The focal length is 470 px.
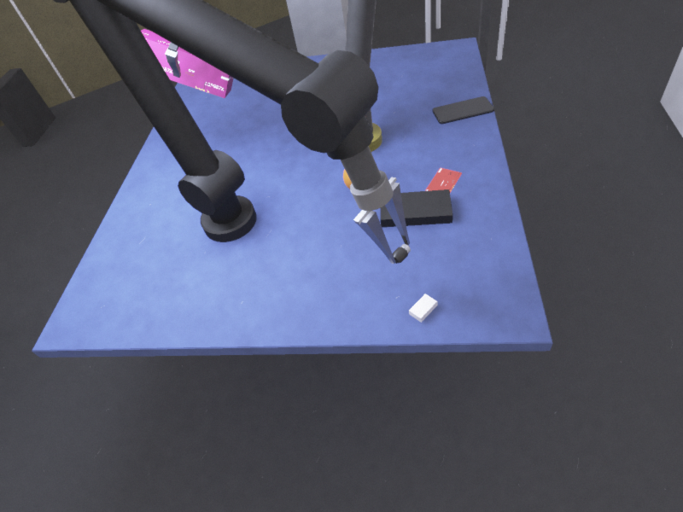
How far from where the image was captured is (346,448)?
1.329 meters

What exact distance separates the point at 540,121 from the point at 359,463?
168.9cm

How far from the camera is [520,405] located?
1333mm

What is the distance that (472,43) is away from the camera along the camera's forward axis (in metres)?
1.454

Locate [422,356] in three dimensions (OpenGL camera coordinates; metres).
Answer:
(0.254, -0.316, -1.477)

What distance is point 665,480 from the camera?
3.821 ft

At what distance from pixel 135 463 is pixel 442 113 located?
1329 mm

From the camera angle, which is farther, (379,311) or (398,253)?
(379,311)

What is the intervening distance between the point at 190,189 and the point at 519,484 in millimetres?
1081

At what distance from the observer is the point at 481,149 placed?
1123 mm

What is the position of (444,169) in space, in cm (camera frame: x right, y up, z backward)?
(24.0, 20.3, -109.6)

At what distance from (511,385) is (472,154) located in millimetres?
697

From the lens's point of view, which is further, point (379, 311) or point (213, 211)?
point (213, 211)

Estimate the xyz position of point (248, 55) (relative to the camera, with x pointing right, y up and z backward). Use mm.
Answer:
(-123, 266, -623)

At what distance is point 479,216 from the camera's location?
0.987 metres

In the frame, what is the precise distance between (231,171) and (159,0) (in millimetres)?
372

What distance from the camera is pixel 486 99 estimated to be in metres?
1.238

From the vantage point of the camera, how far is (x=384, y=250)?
0.790 metres

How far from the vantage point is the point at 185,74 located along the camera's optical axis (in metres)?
1.041

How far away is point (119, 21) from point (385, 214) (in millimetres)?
586
